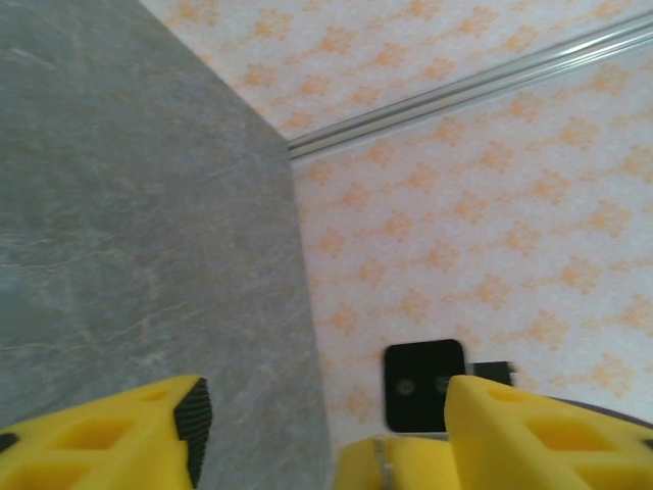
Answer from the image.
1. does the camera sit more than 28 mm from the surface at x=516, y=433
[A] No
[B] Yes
B
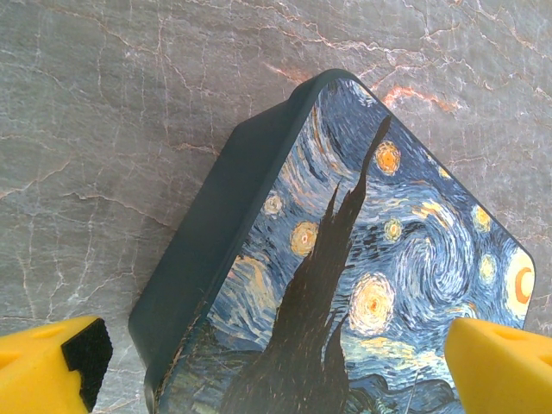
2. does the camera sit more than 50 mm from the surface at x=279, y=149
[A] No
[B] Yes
B
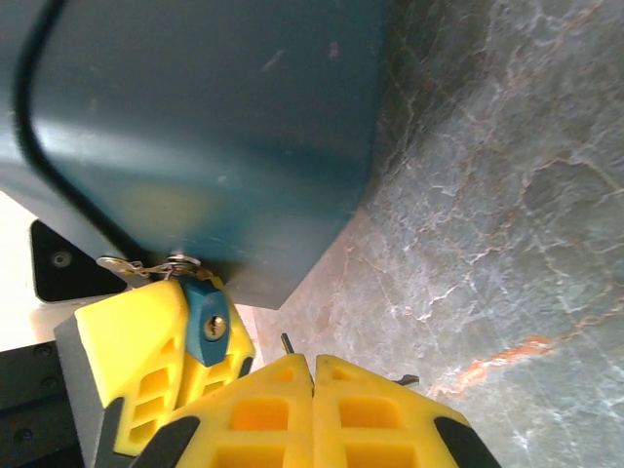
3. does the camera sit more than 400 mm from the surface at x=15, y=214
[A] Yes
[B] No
A
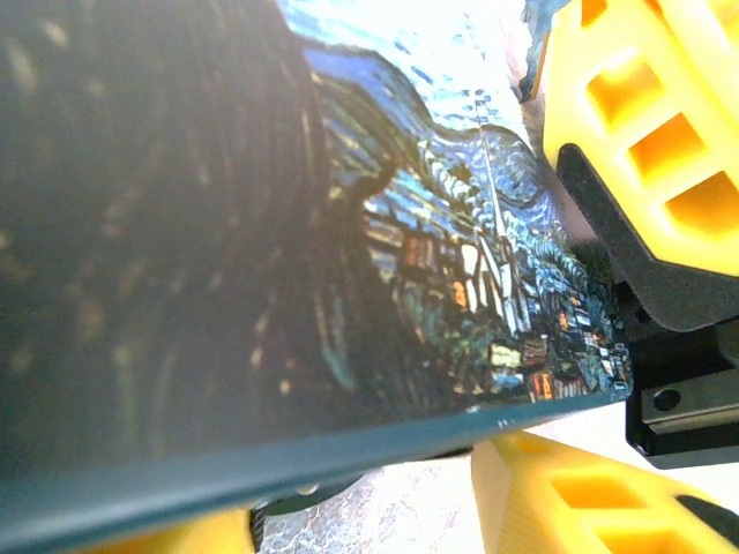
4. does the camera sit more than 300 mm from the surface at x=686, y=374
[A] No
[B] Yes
A
